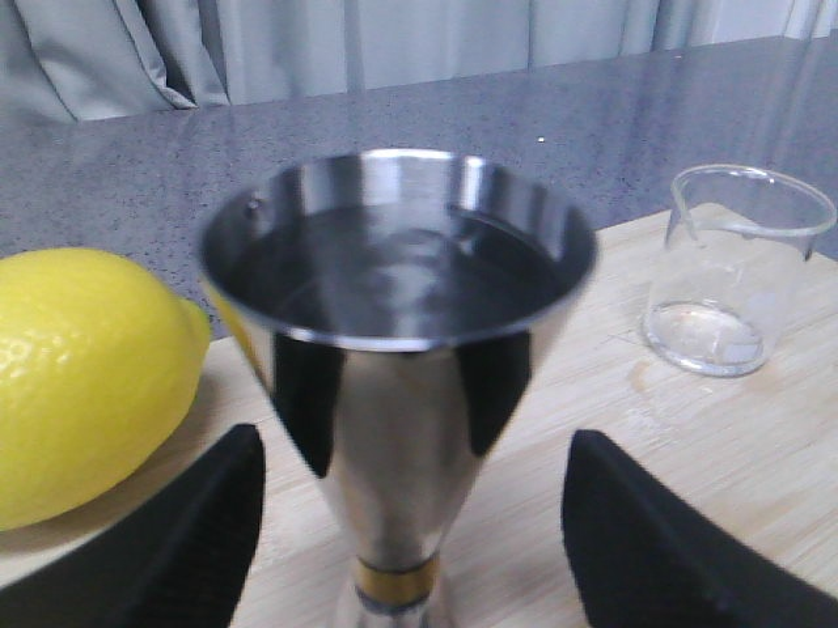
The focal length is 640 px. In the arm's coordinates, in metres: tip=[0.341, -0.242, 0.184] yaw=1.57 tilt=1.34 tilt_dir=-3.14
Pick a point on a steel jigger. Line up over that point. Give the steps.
Steel jigger: at (400, 340)
Spot straight below the gripper: (417, 470)
Gap right in the picture ≈ -0.004 m
Gap up in the picture ≈ -0.031 m (as if seen from straight overhead; perspective puts the point's pixel above the landing spot)
Picture right, in the arm's axes = (cos(yaw), sin(yaw)) = (cos(1.57), sin(1.57)) = (0.001, 1.000)
Picture up, in the arm's axes = (-sin(yaw), cos(yaw)) = (-1.000, 0.001)
Move = gap right × picture right + gap up × picture up = -0.004 × (0.001, 1.000) + (-0.031) × (-1.000, 0.001) = (0.031, -0.004) m
New position = tip + move = (0.341, -0.242) + (0.031, -0.004) = (0.372, -0.246) m
Distance to move = √(0.031² + (-0.004)²) = 0.031 m
Lined up before the move (within 0.02 m)? 0.031 ≥ 0.02, so no
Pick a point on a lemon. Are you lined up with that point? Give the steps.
Lemon: at (85, 380)
Spot straight below the gripper: (417, 470)
Gap right in the picture ≈ -0.077 m
Gap up in the picture ≈ 0.036 m
Picture right, in the arm's axes = (cos(yaw), sin(yaw)) = (cos(1.57), sin(1.57)) = (0.001, 1.000)
Picture up, in the arm's axes = (-sin(yaw), cos(yaw)) = (-1.000, 0.001)
Move = gap right × picture right + gap up × picture up = -0.077 × (0.001, 1.000) + 0.036 × (-1.000, 0.001) = (-0.036, -0.077) m
New position = tip + move = (0.341, -0.242) + (-0.036, -0.077) = (0.305, -0.319) m
Distance to move = √((-0.036)² + (-0.077)²) = 0.085 m
Lined up (within 0.02 m)? 0.085 ≥ 0.02, so no
